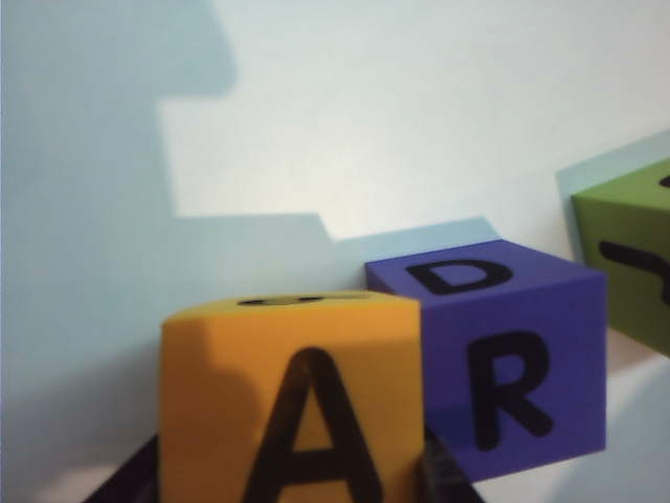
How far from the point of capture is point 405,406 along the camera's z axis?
92 millimetres

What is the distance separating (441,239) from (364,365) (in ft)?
0.27

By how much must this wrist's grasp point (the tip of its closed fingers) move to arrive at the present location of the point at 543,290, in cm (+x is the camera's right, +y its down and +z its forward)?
(5.8, -2.9, 2.0)

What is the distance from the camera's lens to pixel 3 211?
0.445 feet

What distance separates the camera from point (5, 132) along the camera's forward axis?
13.2cm

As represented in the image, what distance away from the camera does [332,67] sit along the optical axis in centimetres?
14.4

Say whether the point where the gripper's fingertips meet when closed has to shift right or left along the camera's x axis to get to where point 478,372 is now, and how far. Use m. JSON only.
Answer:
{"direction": "right", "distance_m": 0.042}

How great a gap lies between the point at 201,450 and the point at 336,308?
0.03 m

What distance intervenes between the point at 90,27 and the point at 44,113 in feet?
0.09

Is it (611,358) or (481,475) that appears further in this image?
(611,358)

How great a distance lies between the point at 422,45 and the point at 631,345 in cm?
13.9

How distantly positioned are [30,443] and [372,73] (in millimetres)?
158

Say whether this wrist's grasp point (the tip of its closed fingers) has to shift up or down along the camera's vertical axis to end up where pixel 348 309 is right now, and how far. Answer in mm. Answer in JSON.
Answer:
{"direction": "up", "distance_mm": 27}

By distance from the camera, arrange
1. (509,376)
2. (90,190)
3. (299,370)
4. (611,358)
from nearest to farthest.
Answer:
1. (299,370)
2. (509,376)
3. (90,190)
4. (611,358)

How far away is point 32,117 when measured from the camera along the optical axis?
0.13 meters

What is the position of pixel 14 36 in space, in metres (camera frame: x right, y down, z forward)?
(-0.089, -0.058, 0.127)

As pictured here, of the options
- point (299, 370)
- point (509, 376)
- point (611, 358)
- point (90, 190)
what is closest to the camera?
point (299, 370)

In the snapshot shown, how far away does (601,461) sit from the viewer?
0.20m

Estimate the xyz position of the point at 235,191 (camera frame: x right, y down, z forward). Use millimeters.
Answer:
(-34, -19, 146)

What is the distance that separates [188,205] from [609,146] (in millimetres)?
144

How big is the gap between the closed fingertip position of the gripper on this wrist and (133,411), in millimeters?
85

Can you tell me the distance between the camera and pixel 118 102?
0.14 m

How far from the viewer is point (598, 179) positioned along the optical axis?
0.17 metres

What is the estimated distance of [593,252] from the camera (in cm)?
16.7

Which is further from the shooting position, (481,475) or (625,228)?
(625,228)

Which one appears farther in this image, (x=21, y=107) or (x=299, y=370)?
(x=21, y=107)

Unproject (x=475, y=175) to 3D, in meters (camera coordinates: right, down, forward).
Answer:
(0.044, -0.026, 0.160)
